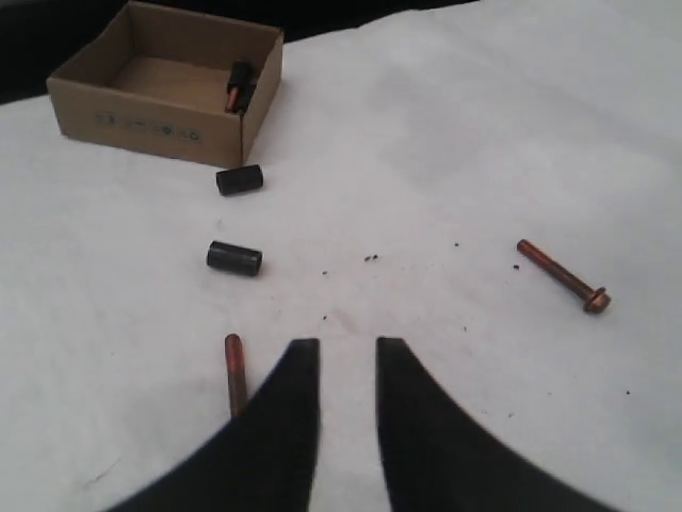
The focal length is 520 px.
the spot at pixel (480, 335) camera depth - 331 mm
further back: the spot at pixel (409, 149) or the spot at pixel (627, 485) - the spot at pixel (409, 149)
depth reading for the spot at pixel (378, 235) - 382 mm
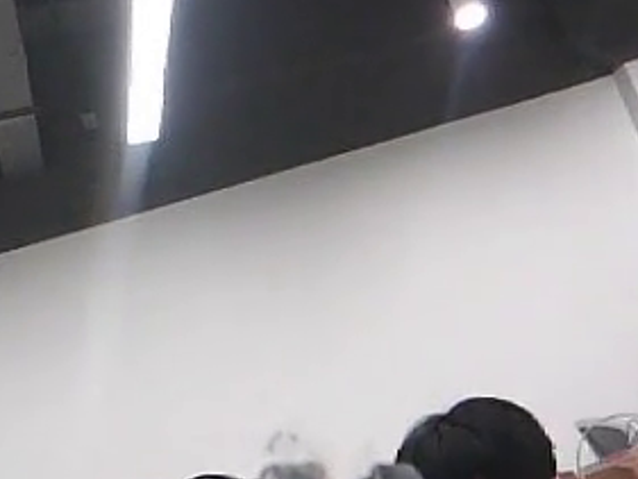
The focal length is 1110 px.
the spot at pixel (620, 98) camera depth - 5287 mm
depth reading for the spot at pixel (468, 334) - 4770 mm
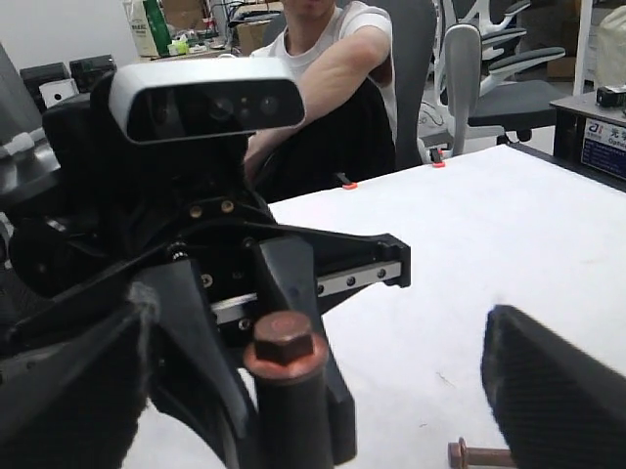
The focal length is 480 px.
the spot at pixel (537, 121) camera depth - 1810 mm
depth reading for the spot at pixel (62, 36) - 3043 mm
